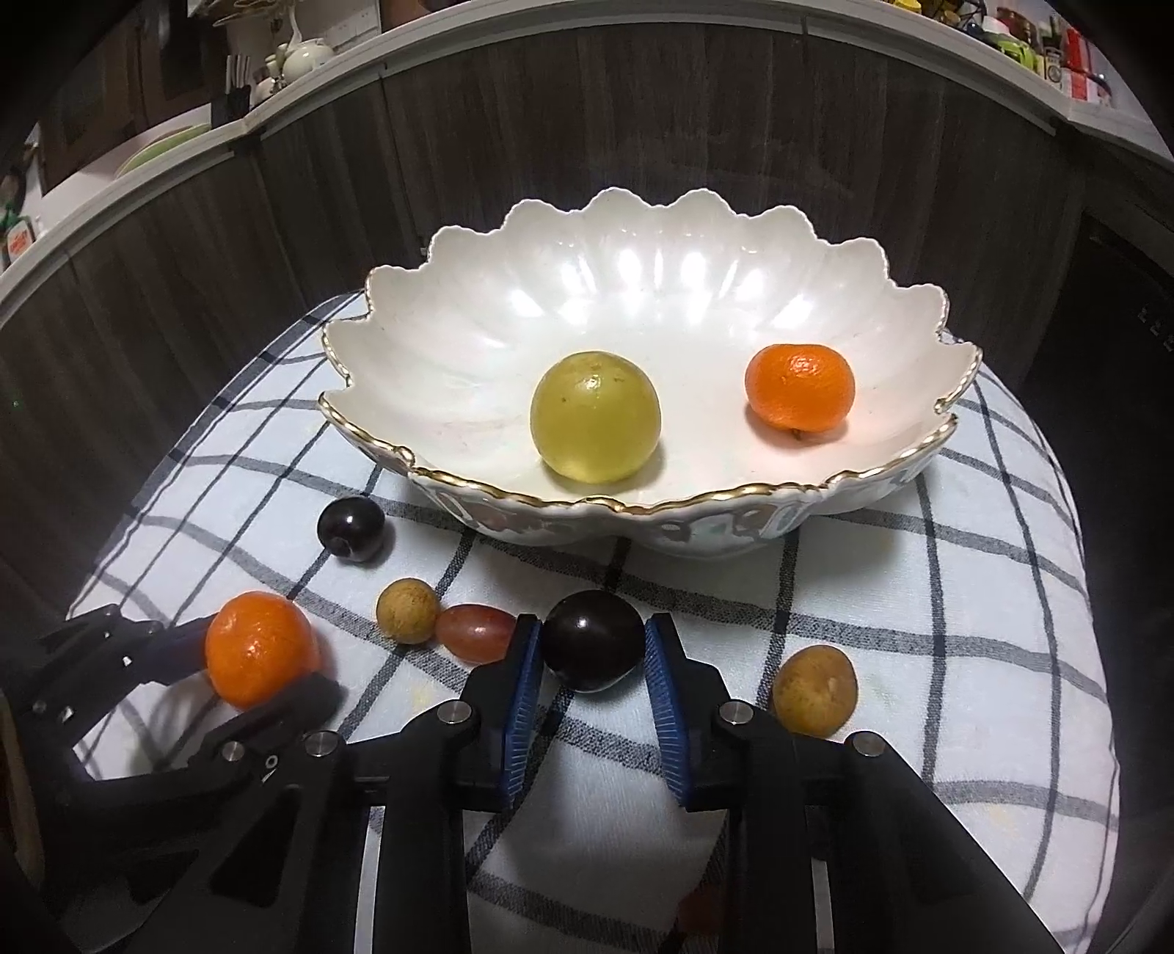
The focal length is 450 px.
which is longer irl, the large green grape or the blueberry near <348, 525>
Format: JSON -> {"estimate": "large green grape"}
quick depth q: does the small mandarin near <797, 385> need to go farther from the cam or closer to the cam to get to the white scalloped bowl near <687, 286>? Format: JSON -> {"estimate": "farther"}
Which is it for the white scalloped bowl near <687, 286> to reach the large green grape: farther from the camera, or closer to it? Format: JSON -> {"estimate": "closer"}
In comparison to the white scalloped bowl near <687, 286>, how is the blueberry placed relative to the camera: closer or farther? Format: JSON -> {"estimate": "closer"}
